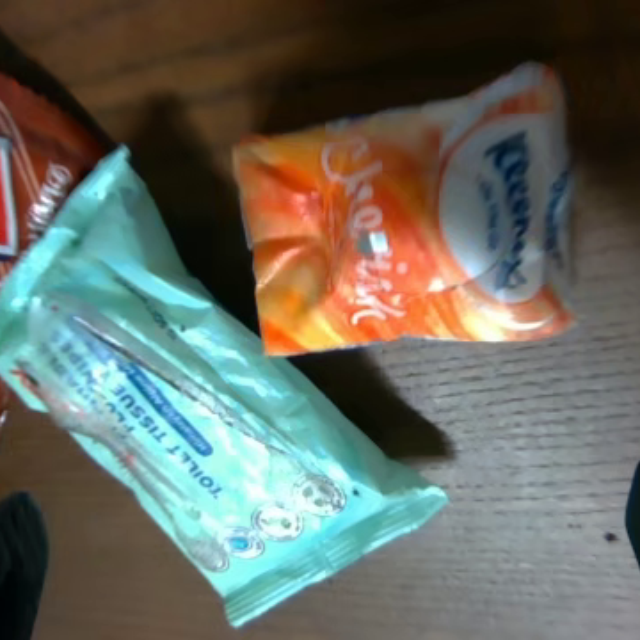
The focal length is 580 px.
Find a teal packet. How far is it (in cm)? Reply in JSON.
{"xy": [276, 496], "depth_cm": 15.3}
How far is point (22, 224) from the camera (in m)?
0.16
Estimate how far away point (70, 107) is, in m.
0.17
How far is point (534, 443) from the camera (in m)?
0.16
